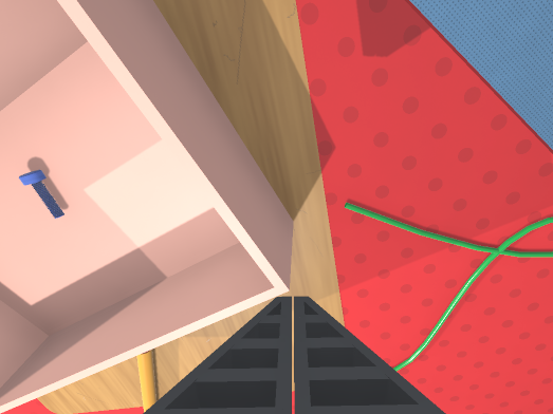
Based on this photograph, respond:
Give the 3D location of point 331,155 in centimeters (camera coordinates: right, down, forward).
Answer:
(3.4, -3.0, 17.7)

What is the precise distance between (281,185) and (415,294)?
133 mm

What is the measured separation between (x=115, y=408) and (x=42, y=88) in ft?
0.98

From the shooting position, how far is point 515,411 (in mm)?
268

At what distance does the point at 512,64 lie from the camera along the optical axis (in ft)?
2.52

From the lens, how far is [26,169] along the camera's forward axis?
0.635 ft

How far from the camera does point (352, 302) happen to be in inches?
8.80

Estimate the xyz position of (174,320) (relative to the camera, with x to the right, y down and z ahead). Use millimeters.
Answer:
(-53, 61, 161)

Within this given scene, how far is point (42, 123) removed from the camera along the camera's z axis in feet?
0.59

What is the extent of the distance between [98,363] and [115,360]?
0.01 m

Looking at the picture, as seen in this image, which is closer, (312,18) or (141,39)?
(141,39)

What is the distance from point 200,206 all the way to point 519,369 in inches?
12.13

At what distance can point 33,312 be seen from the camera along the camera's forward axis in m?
0.25

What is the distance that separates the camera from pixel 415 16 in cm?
14.5

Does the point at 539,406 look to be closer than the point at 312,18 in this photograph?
No

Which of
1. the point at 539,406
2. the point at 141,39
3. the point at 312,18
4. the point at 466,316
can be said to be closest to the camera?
the point at 141,39

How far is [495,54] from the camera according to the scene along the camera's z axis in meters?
0.76
